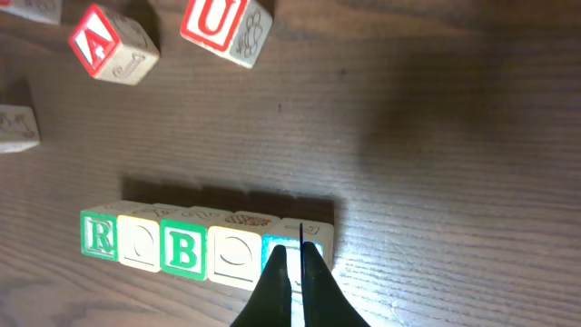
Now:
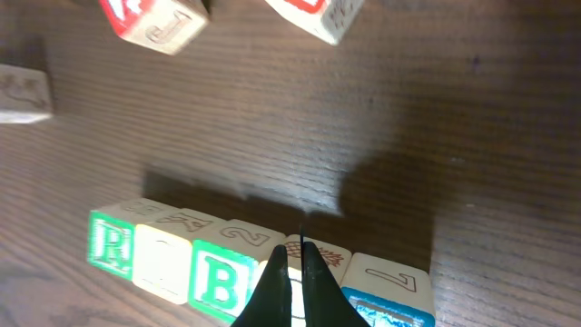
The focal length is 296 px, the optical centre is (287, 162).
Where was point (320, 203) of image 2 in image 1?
[255, 184]
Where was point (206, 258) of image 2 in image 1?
[170, 232]
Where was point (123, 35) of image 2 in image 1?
[93, 74]
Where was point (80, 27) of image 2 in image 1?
[58, 69]
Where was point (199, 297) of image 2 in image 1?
[169, 263]
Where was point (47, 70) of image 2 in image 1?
[33, 105]
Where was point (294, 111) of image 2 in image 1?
[229, 119]
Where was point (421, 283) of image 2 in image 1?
[323, 230]
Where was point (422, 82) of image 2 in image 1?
[311, 89]
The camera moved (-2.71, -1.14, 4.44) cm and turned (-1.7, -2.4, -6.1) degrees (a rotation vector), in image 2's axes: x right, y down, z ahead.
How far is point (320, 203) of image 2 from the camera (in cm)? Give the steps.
In image 1: (255, 184)
Lens distortion: small
Corrected for the turn = (255, 184) rotated by (1.7, 2.4, 6.1) degrees = (266, 172)
Parallax in x = 266 - 320 = -54 px
Pixels from centre = 266 - 287 = -21 px
Depth = (focal length * move right - pixels from centre * move ahead) / parallax = (296 * (-2.71) - (-21) * 4.44) / (-54) = (-802.16 - (-93.24)) / (-54) = -708.92 / (-54) = 13.1 cm
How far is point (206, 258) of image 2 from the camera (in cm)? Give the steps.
In image 1: (170, 232)
Lens distortion: small
Corrected for the turn = (170, 232) rotated by (1.7, 2.4, 6.1) degrees = (179, 210)
Parallax in y = 210 - 258 = -48 px
Pixels from centre = 210 - 162 = 48 px
Depth = (focal length * move down - pixels from centre * move ahead) / parallax = (296 * (-1.14) - 48 * 4.44) / (-48) = (-337.44 - 213.12) / (-48) = -550.56 / (-48) = 11.5 cm
